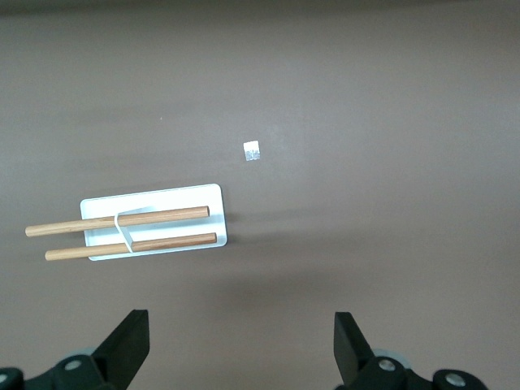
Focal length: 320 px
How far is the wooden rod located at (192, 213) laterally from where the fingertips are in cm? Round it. left: 8
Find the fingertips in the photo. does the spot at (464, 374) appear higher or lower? lower
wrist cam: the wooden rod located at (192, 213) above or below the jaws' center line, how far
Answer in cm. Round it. up: 2
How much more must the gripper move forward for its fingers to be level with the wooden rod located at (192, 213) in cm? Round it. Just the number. 24
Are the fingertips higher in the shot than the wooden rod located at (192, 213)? no
